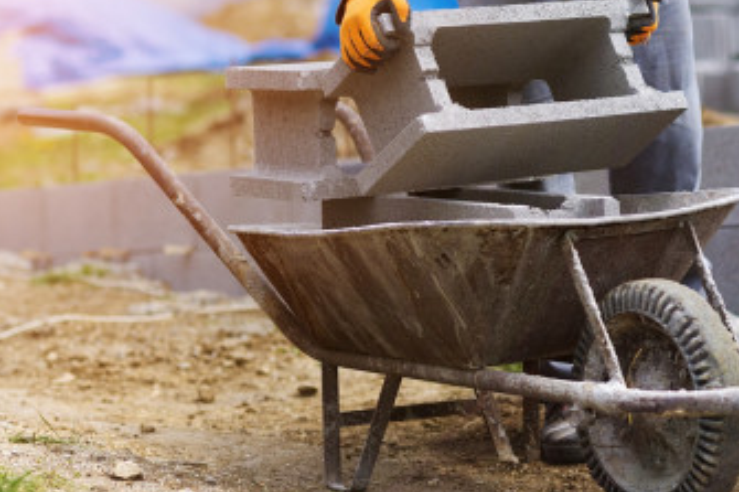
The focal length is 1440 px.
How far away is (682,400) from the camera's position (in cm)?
282

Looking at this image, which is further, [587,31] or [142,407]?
[142,407]

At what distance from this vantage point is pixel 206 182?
782 centimetres

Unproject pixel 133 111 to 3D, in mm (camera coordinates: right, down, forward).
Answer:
(-2881, -1643, 17820)

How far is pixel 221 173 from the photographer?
765cm

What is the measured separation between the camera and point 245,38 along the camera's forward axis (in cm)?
1995

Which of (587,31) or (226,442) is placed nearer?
(587,31)

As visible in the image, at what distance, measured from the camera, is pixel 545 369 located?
4.04 metres

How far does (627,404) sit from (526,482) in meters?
0.96

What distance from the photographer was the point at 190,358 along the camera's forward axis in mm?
6202

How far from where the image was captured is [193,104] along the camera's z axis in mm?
17449

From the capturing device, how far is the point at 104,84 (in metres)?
19.1

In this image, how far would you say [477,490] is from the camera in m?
3.67

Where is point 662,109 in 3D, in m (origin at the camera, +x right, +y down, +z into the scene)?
(0.70, -0.33, 3.40)

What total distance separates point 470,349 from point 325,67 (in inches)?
32.5

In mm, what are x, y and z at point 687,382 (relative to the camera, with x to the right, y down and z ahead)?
(685, 295, 3061)

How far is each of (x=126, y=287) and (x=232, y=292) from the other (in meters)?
0.77

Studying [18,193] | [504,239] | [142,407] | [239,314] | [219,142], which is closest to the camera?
[504,239]

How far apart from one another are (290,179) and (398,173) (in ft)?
1.17

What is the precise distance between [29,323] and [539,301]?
4.27m

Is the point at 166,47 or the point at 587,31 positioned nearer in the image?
the point at 587,31

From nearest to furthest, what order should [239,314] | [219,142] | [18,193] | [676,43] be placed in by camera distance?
1. [676,43]
2. [239,314]
3. [18,193]
4. [219,142]

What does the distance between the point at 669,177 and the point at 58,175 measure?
12208 millimetres
